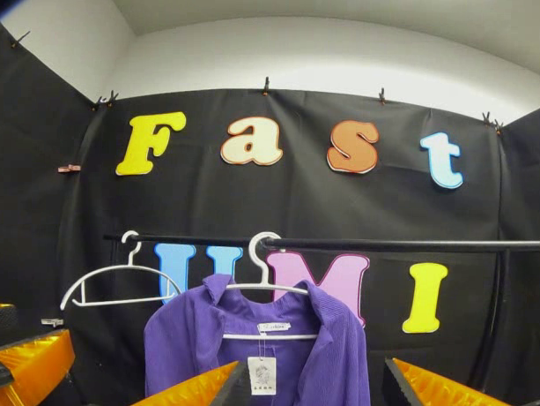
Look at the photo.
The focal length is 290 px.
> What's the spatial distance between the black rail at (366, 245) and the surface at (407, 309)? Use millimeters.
694 mm.
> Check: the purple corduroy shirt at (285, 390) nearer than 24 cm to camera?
Nope.
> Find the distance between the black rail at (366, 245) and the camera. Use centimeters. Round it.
37 cm.
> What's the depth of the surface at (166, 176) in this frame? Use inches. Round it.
41 in.
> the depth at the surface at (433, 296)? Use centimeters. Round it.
86 cm.
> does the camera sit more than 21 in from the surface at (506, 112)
Yep.
